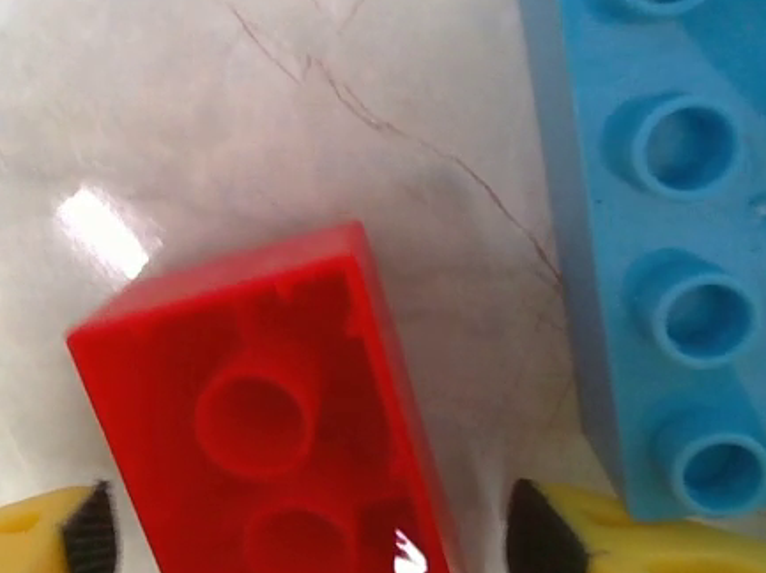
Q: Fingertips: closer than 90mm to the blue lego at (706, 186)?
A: Yes
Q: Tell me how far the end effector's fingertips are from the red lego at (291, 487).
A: 0.021m
